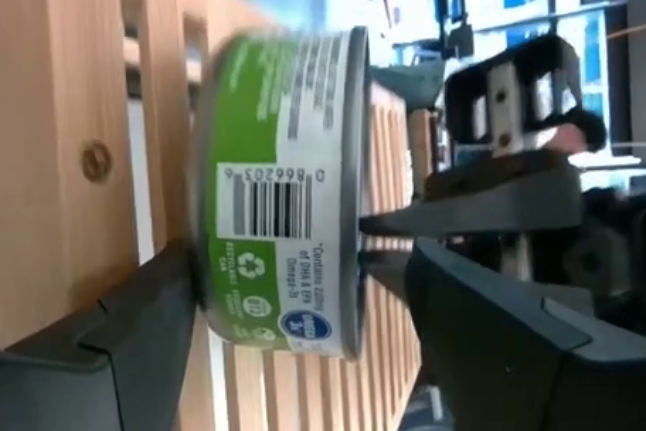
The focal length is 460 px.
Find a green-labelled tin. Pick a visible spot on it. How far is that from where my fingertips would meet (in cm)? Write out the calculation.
Where the fingertips would meet: at (300, 263), depth ≈ 11.0 cm
Green-labelled tin: at (282, 193), depth ≈ 9.5 cm
Ahead = object depth - fingertip depth = 9.5 - 11.0 = -1.5 cm
Right of the fingertips ≈ -0.5 cm
Down from the fingertips ≈ -1.7 cm
Distance = √(ahead² + right² + down²) = √((-1.5)² + (-0.5)² + (-1.7)²) = 2.3 cm
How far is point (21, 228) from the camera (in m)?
0.090
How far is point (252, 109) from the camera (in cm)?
9.9
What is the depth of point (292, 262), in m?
0.097
